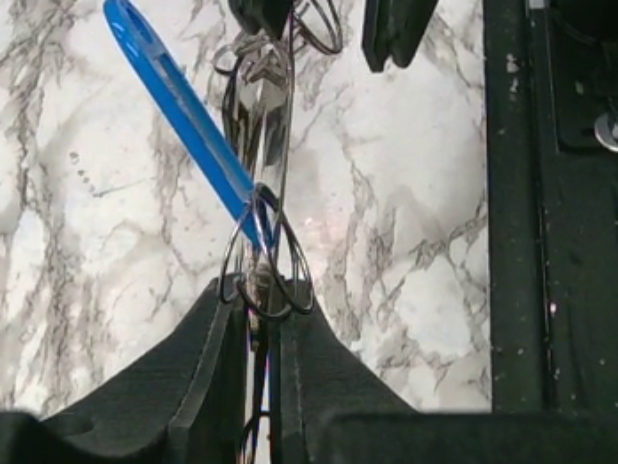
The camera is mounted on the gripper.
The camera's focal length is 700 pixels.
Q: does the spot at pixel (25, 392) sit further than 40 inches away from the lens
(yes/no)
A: no
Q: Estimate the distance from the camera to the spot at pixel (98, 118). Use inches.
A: about 19.0 inches
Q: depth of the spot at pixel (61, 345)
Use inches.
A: about 16.5 inches
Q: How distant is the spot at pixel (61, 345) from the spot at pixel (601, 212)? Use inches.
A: about 12.9 inches
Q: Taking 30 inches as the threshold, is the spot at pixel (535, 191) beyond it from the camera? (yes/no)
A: no
